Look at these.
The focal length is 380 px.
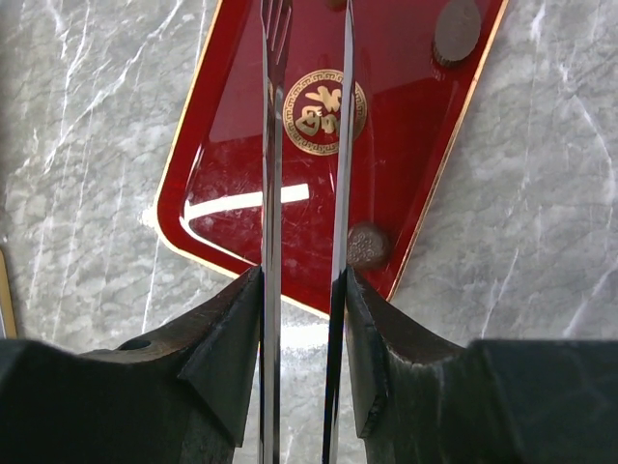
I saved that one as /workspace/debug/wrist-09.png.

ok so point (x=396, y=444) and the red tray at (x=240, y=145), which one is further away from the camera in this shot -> red tray at (x=240, y=145)
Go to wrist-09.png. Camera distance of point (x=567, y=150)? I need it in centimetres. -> 22.0
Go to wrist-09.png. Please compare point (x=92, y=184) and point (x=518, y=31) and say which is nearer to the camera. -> point (x=518, y=31)
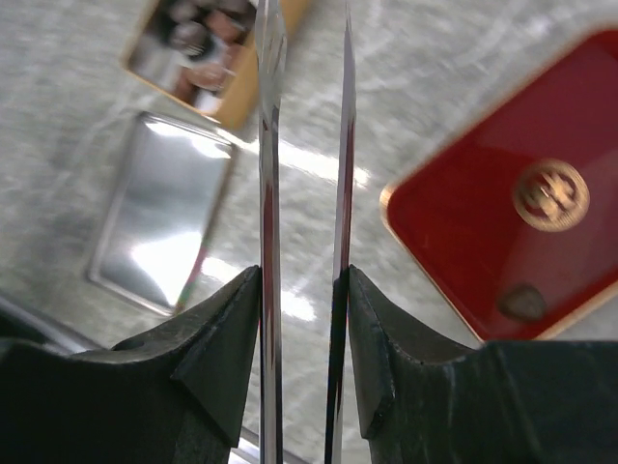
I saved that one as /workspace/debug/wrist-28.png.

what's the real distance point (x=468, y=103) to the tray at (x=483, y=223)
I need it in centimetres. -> 10.5
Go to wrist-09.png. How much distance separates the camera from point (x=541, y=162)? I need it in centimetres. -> 22.3
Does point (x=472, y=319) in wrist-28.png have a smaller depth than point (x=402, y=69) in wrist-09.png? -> Nope
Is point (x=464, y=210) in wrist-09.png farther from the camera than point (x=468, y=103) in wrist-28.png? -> Nope
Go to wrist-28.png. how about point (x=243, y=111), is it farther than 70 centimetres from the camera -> Nope
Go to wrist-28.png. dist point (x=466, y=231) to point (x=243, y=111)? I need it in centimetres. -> 23.5
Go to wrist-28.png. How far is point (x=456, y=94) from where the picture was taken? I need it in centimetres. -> 33.2
